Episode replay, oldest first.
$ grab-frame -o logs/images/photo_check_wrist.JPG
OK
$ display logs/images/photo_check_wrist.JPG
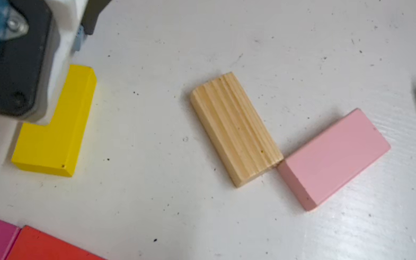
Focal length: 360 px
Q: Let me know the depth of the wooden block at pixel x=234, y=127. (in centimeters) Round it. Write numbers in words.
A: twenty centimetres
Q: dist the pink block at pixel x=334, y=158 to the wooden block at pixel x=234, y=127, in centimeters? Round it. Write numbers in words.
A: six centimetres
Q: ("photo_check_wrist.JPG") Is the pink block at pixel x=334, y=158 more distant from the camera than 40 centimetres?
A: no
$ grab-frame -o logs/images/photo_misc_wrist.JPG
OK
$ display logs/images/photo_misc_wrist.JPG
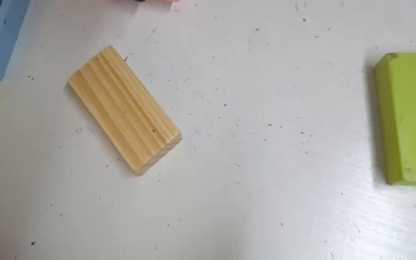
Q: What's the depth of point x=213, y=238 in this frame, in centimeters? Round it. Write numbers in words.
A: seventeen centimetres
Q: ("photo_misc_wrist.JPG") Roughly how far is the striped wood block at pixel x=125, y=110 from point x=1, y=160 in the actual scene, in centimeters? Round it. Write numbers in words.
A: seven centimetres
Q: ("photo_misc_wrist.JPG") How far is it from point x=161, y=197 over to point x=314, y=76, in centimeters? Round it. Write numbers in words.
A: ten centimetres
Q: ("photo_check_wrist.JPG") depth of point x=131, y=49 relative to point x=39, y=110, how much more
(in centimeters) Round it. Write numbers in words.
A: fourteen centimetres
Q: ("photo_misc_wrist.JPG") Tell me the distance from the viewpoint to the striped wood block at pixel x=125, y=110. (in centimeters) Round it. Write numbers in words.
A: seventeen centimetres
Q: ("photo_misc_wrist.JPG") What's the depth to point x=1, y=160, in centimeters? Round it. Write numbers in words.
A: eighteen centimetres
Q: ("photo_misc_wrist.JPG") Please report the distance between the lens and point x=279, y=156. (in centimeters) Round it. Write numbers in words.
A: eighteen centimetres
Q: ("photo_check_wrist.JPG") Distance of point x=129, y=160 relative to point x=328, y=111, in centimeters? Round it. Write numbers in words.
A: thirteen centimetres
